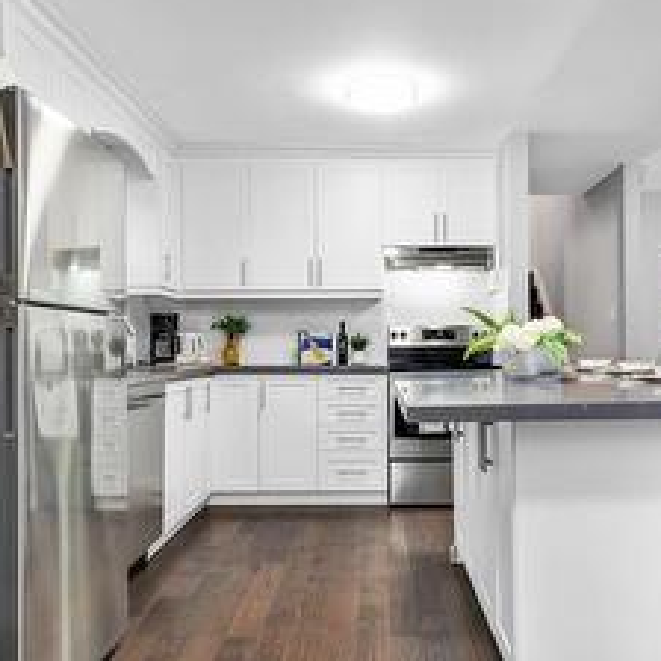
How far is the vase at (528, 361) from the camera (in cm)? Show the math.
Edge pixels: (501, 367), (561, 361)
Actual size ≈ 22.2 cm
Size in the image = √((561 - 501)² + (367 - 361)²) = 60 px
Focal length ≈ 780 px
Depth = focal length × actual size / size in the image = 780 × 22.2 / 60 = 288.6 cm
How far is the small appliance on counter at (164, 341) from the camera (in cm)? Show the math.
Edge pixels: (164, 312), (164, 363)
Actual size ≈ 34.3 cm
Size in the image = 363 - 312 = 51 px
Depth = focal length × actual size / size in the image = 780 × 34.3 / 51 = 524.6 cm
